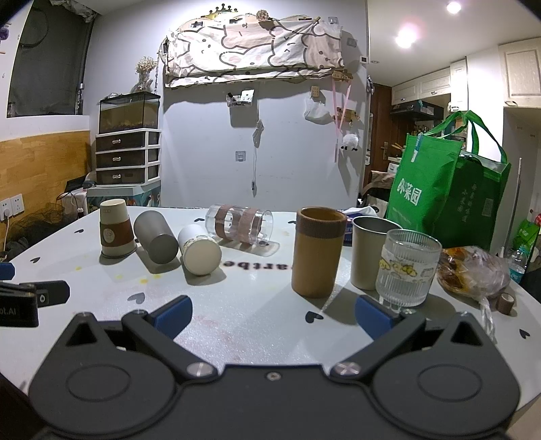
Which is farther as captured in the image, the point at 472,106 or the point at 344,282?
the point at 472,106

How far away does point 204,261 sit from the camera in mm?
395

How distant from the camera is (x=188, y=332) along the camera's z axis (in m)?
0.28

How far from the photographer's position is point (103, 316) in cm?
27.4

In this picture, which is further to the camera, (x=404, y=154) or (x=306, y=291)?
(x=404, y=154)

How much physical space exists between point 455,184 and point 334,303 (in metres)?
0.34

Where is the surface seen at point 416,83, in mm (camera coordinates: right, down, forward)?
(1659, -1789, 2227)

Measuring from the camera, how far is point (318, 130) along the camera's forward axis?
124.1cm

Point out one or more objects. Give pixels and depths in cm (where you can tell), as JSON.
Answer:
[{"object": "tan cup", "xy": [320, 252], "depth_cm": 33.6}, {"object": "brown sleeve", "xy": [116, 227], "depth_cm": 42.0}, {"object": "small roll", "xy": [506, 301]}, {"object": "ribbed glass", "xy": [406, 267]}, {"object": "white cup", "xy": [200, 249], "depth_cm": 38.7}, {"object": "steel cup", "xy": [370, 252], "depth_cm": 35.5}]

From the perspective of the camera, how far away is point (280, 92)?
116.9cm

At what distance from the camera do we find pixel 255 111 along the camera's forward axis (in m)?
1.21

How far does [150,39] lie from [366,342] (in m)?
1.72

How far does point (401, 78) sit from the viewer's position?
2374 millimetres

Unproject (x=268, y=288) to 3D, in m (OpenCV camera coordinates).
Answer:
(-0.011, 0.083, 0.386)

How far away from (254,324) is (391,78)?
10.963 feet

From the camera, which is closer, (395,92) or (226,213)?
(226,213)

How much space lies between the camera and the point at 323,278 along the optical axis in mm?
353

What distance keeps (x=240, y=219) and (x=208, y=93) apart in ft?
3.39
